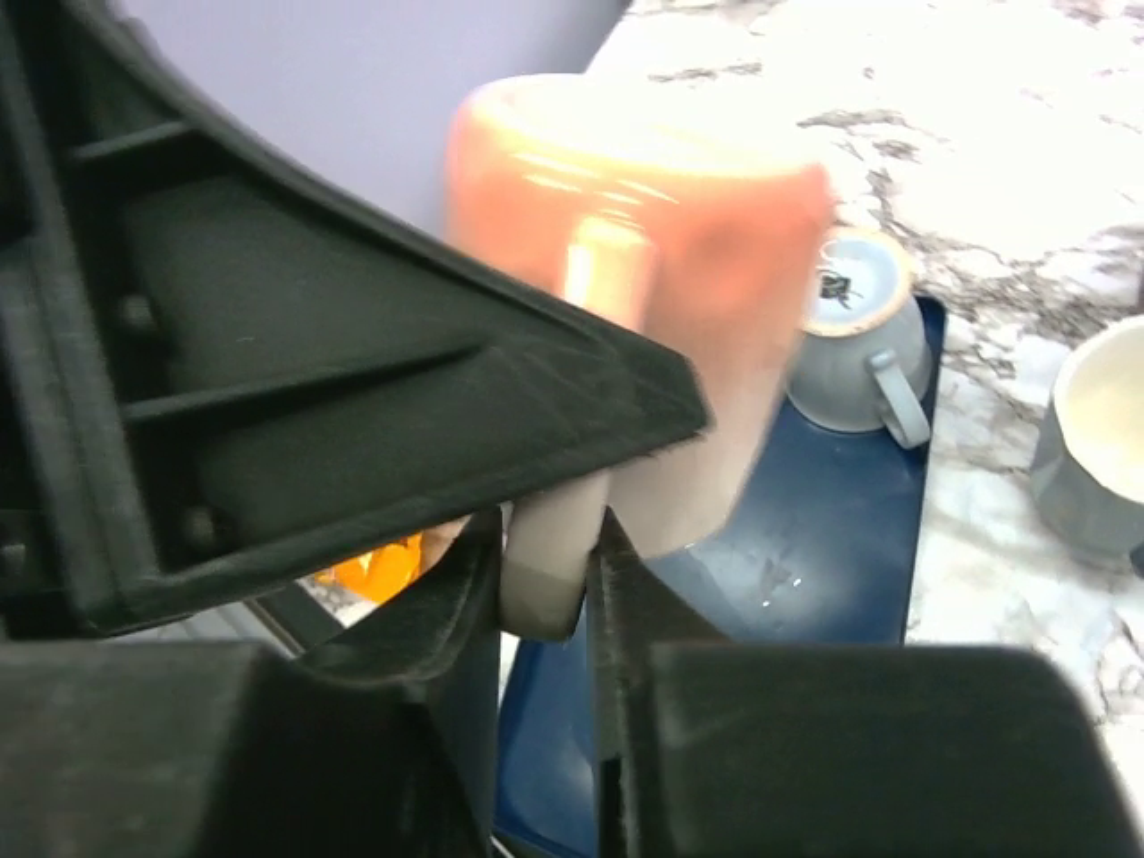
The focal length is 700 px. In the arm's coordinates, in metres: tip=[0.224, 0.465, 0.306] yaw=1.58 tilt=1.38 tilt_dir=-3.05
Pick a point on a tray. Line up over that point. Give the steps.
Tray: at (812, 558)
Where the gripper would land: (548, 525)
Offset right in the image ≈ 0.032 m
Offset up in the image ≈ 0.071 m, ignoring height (the point only appears below the landing spot because of the viewpoint)
Image right, in the arm's axes = (cos(yaw), sin(yaw)) = (cos(1.58), sin(1.58)) = (-0.009, 1.000)
Image up, in the arm's axes = (-sin(yaw), cos(yaw)) = (-1.000, -0.009)
Move = offset right × image right + offset up × image up = 0.032 × (-0.009, 1.000) + 0.071 × (-1.000, -0.009) = (-0.071, 0.031) m
New position = tip + move = (0.224, 0.465) + (-0.071, 0.031) = (0.153, 0.496) m
Distance to move = √((-0.071)² + 0.031²) = 0.077 m
Lined up before moving (within 0.02 m)? 0.077 ≥ 0.02, so no
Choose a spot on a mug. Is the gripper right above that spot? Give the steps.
Mug: at (864, 367)
Where the gripper would land: (548, 525)
Offset right in the image ≈ 0.079 m
Offset up in the image ≈ 0.147 m
Image right, in the arm's axes = (cos(yaw), sin(yaw)) = (cos(1.58), sin(1.58)) = (-0.009, 1.000)
Image up, in the arm's axes = (-sin(yaw), cos(yaw)) = (-1.000, -0.009)
Move = offset right × image right + offset up × image up = 0.079 × (-0.009, 1.000) + 0.147 × (-1.000, -0.009) = (-0.148, 0.078) m
New position = tip + move = (0.224, 0.465) + (-0.148, 0.078) = (0.076, 0.543) m
Distance to move = √((-0.148)² + 0.078²) = 0.167 m
Lined up (within 0.02 m)? 0.167 ≥ 0.02, so no
